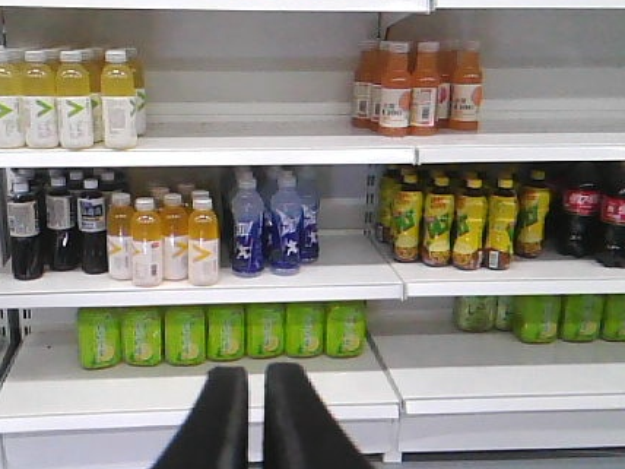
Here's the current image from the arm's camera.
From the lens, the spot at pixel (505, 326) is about 1.909 m away.
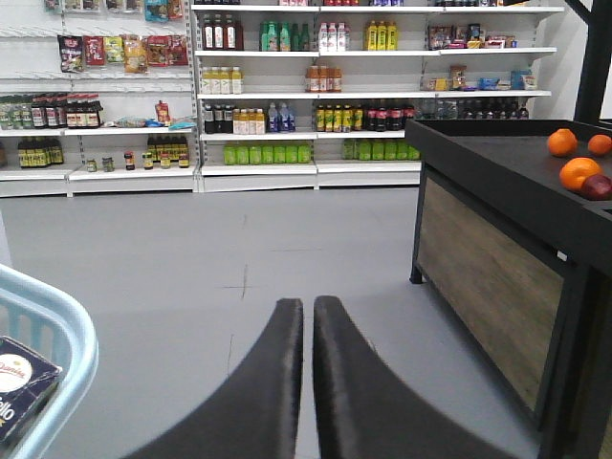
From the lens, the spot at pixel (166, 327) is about 1.863 m away.
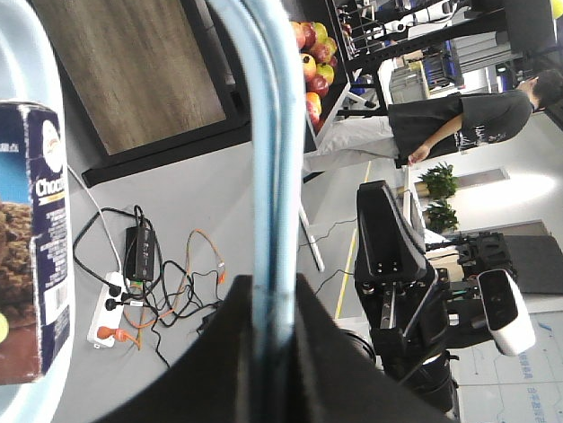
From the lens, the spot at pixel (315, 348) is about 0.081 m away.
